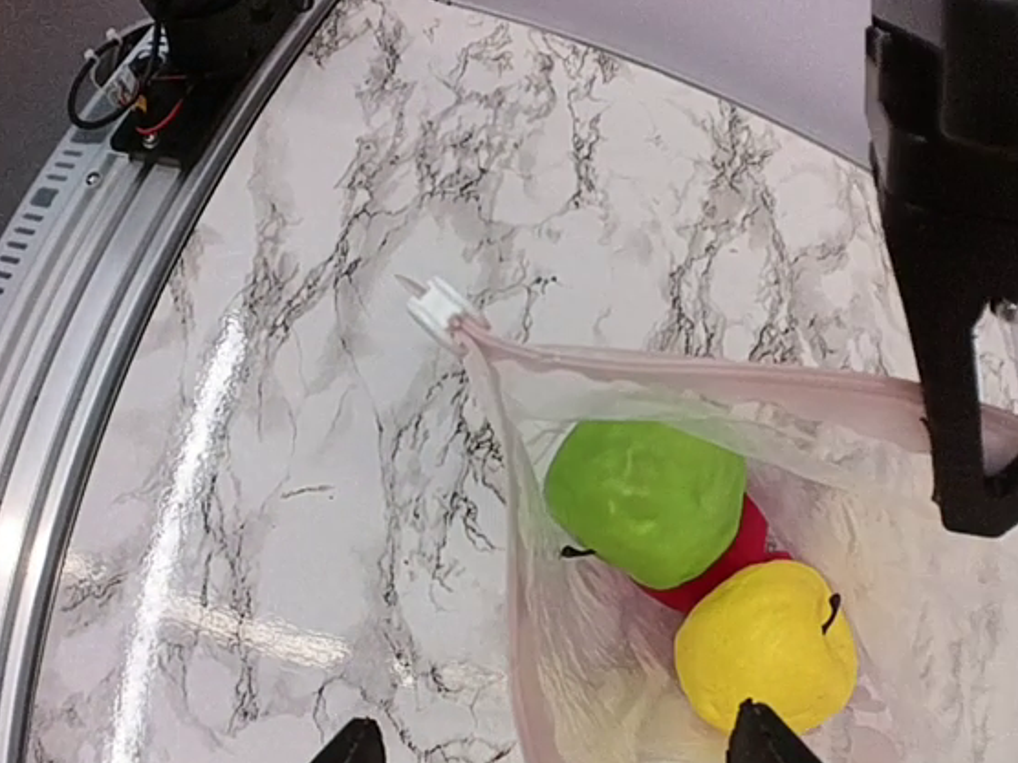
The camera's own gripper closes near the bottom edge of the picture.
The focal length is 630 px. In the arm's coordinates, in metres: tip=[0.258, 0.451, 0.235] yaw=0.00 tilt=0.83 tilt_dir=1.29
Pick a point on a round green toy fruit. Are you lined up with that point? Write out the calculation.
Round green toy fruit: at (647, 494)
Spot straight below the gripper: (418, 677)
Offset right in the picture ≈ 0.066 m
Offset up in the picture ≈ 0.068 m
Picture right, in the arm's axes = (cos(yaw), sin(yaw)) = (cos(0.00), sin(0.00)) = (1.000, 0.000)
Picture up, in the arm's axes = (-sin(yaw), cos(yaw)) = (0.000, 1.000)
Move = offset right * picture right + offset up * picture up = 0.066 * (1.000, 0.000) + 0.068 * (0.000, 1.000) = (0.066, 0.068) m
Target = tip + move = (0.258, 0.451) + (0.066, 0.068) = (0.324, 0.519) m
Distance to move = sqrt(0.066^2 + 0.068^2) = 0.095 m
Lined up (within 0.02 m)? 0.095 >= 0.02, so no
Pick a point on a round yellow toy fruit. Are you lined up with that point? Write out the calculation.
Round yellow toy fruit: at (766, 637)
Spot straight below the gripper: (418, 677)
Offset right in the picture ≈ 0.116 m
Offset up in the picture ≈ 0.015 m
Picture right, in the arm's axes = (cos(yaw), sin(yaw)) = (cos(0.00), sin(0.00)) = (1.000, 0.000)
Picture up, in the arm's axes = (-sin(yaw), cos(yaw)) = (0.000, 1.000)
Move = offset right * picture right + offset up * picture up = 0.116 * (1.000, 0.000) + 0.015 * (0.000, 1.000) = (0.116, 0.015) m
Target = tip + move = (0.258, 0.451) + (0.116, 0.015) = (0.374, 0.466) m
Distance to move = sqrt(0.116^2 + 0.015^2) = 0.117 m
Lined up (within 0.02 m)? 0.117 >= 0.02, so no
